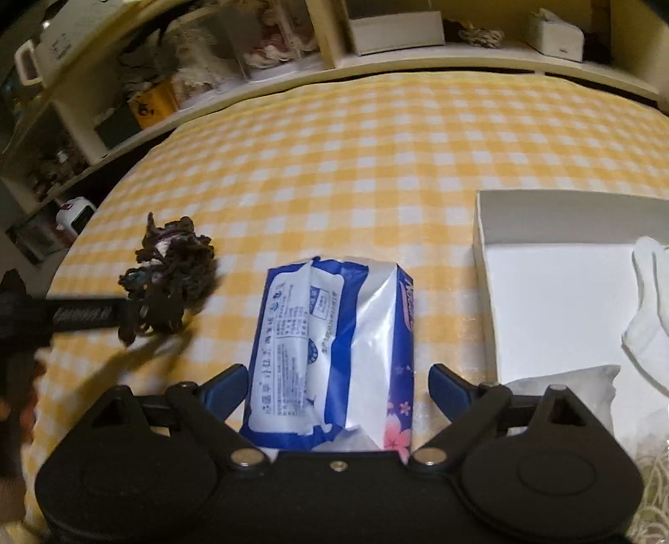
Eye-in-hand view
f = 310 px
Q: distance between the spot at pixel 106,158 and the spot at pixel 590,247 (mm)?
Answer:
about 967 millimetres
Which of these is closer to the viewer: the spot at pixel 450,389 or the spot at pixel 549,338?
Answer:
the spot at pixel 450,389
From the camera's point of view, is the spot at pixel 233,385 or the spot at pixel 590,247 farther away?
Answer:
the spot at pixel 590,247
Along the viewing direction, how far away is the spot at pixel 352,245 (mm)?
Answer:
about 240 millimetres
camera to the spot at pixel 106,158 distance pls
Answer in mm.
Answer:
about 594 millimetres
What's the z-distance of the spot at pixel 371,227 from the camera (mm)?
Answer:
about 246 millimetres
